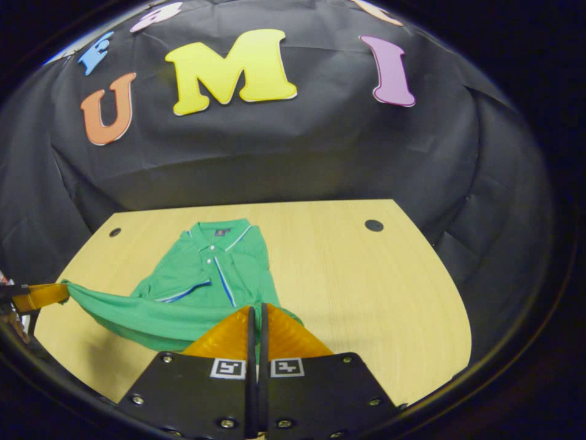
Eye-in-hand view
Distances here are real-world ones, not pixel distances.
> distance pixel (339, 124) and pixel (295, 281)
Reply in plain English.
As the crow flies, pixel (339, 124) to pixel (295, 281) is 468 mm.
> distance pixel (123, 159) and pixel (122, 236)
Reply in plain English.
As the crow flies, pixel (123, 159) to pixel (122, 236) is 314 mm.
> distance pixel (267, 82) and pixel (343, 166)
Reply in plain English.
As the crow flies, pixel (267, 82) to pixel (343, 166) is 352 mm.
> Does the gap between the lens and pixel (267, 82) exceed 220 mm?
yes
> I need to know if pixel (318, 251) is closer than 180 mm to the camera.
no
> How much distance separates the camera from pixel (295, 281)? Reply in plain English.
Pixel (295, 281) appears at a camera distance of 360 mm.
